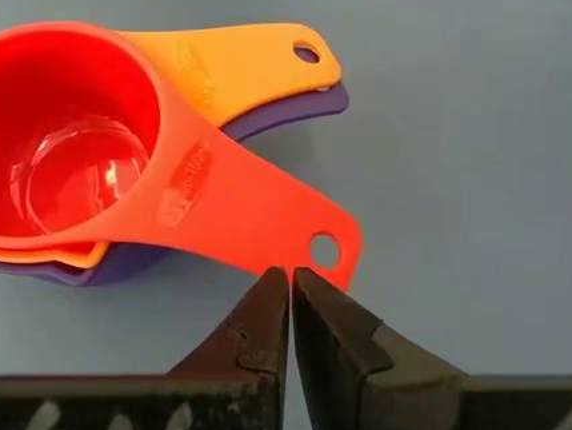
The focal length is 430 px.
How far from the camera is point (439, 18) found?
0.727 ft

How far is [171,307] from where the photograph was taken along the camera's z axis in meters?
0.166

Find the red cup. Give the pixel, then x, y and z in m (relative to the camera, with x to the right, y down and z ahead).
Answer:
(75, 154), at (-0.075, -0.022, 0.147)

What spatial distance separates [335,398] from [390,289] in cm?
10.9

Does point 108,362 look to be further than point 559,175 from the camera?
No

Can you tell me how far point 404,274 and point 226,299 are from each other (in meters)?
0.072

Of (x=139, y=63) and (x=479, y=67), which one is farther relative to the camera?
(x=479, y=67)

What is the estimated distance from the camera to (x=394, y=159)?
19.4cm

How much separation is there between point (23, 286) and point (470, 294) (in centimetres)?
17.8

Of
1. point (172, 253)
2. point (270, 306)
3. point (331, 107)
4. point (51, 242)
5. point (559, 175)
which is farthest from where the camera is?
point (559, 175)

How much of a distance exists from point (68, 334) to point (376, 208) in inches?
5.26

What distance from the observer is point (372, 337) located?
0.070 metres

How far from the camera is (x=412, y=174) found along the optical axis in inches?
7.58

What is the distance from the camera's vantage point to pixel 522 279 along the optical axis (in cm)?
18.1

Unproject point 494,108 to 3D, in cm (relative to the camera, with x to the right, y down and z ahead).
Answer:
(9.5, -4.9, 20.6)

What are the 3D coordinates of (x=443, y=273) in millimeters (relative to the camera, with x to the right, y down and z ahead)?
(63, 23, 179)

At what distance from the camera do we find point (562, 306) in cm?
17.9

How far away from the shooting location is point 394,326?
171mm
